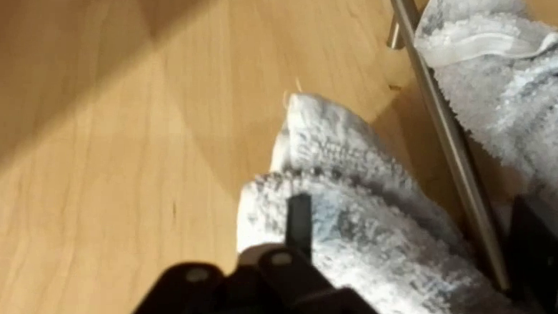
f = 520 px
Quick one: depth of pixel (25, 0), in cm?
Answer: 32.0 cm
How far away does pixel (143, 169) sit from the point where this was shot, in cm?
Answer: 24.2 cm
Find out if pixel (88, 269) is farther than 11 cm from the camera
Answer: yes
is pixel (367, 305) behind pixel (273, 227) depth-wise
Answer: no
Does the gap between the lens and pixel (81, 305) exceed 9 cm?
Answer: yes
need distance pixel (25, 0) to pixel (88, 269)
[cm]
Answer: 18.8 cm
